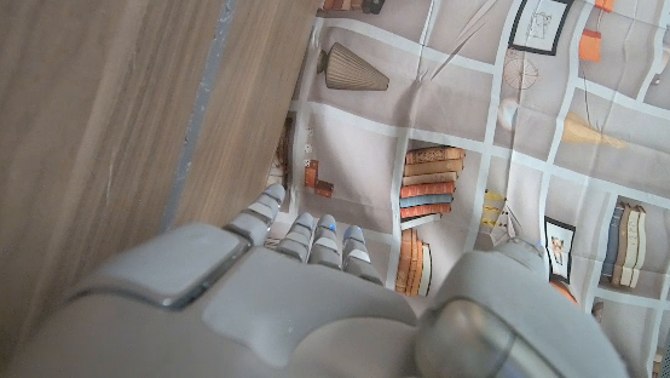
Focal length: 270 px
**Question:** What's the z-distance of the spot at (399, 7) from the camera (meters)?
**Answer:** 0.501 meters.

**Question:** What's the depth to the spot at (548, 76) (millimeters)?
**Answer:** 498 millimeters.

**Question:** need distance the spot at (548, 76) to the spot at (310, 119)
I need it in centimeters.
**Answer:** 46.2 centimeters.

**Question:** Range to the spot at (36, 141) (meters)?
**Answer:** 0.129 meters.

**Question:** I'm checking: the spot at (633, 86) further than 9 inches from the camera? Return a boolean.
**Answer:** True

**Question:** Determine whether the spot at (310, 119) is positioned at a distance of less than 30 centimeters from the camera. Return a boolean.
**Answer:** False

